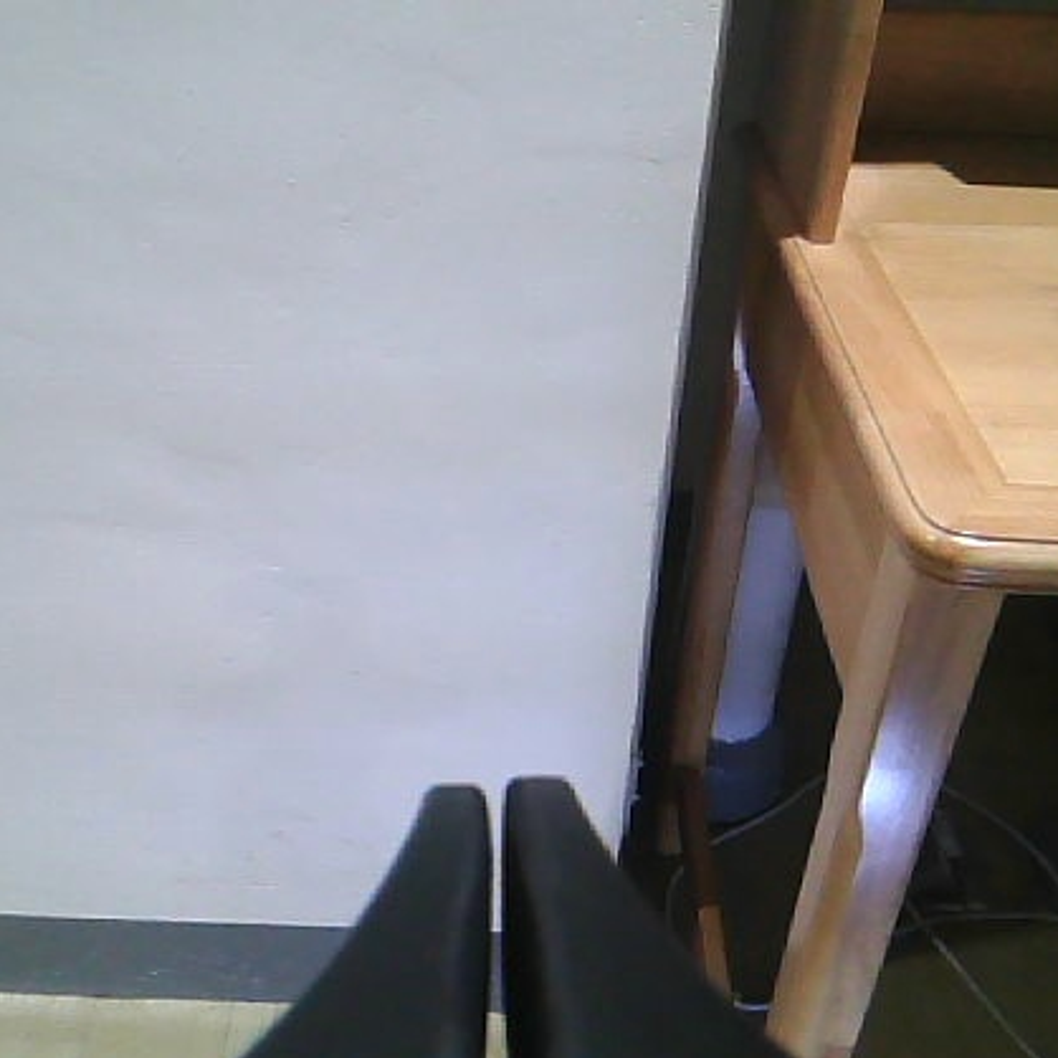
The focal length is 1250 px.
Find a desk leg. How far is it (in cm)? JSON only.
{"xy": [922, 639], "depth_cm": 53.4}
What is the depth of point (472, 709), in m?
0.942
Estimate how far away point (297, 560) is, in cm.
86.3
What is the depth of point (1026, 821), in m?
1.389
